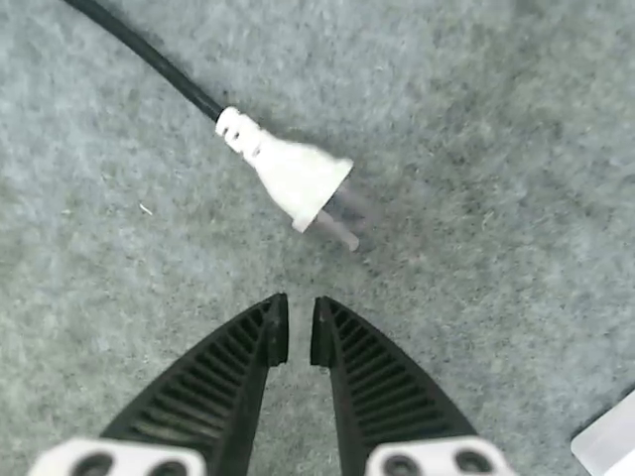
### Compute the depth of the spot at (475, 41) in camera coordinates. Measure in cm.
13.8 cm

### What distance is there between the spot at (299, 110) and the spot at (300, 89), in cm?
0.6 cm

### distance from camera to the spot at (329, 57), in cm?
13.6 cm

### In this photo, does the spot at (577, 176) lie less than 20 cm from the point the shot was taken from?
yes

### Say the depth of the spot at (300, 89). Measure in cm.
13.6 cm

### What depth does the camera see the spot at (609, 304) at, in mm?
153 mm

